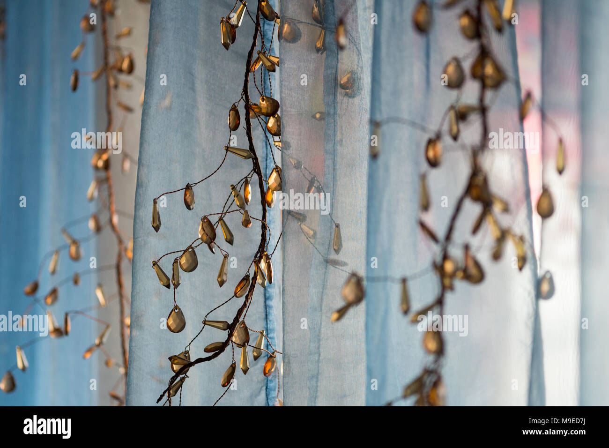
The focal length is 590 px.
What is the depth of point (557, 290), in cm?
32.2
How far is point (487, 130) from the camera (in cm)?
32.1
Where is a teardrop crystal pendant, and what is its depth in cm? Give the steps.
Location: (472, 268)
Edges: (465, 245), (477, 283)
Span in pixels = √((477 - 465)² + (283 - 245)²) = 40 px
Actual span ≈ 2.1 cm
Depth = focal length · actual span / span in pixels = 590 · 2.1 / 40 = 31.0 cm
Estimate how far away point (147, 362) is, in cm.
36.7
